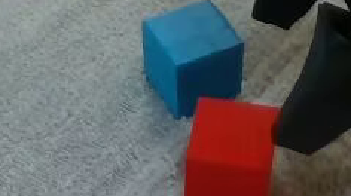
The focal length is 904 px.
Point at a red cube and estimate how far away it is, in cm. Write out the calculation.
Position in the image: (231, 158)
Edges: (186, 153), (272, 162)
Size in pixels = √((272 − 186)² + (162 − 153)²) = 86 px
Real size ≈ 3.9 cm
Depth = focal length × real size ÷ size in pixels = 904 × 3.9 ÷ 86 = 41.0 cm
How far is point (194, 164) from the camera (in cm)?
41.1
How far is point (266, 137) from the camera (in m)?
0.415
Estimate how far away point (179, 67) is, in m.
0.438
